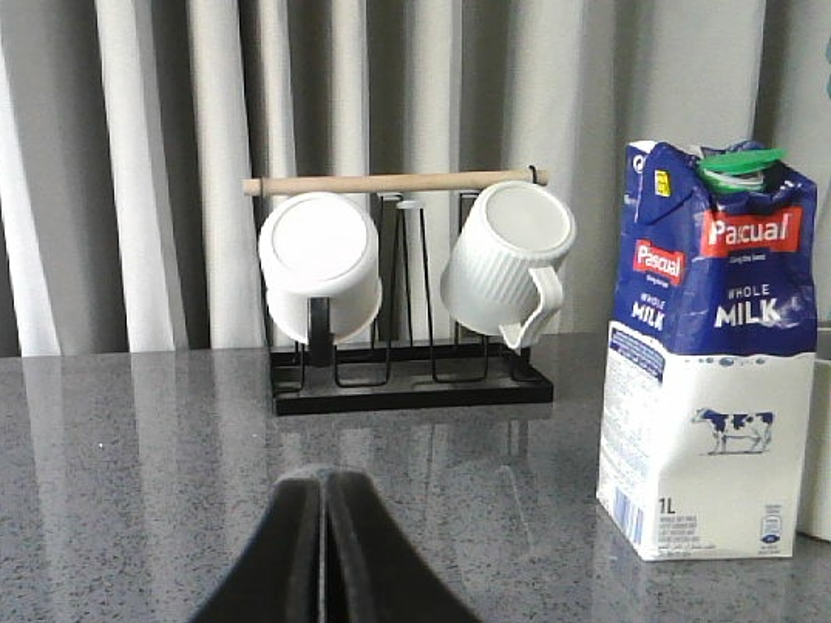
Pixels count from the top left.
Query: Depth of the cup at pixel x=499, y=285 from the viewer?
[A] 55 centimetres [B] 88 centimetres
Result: [A] 55 centimetres
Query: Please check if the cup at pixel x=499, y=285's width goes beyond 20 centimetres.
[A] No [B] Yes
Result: [A] No
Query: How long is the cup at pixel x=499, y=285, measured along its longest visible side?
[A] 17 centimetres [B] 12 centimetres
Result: [B] 12 centimetres
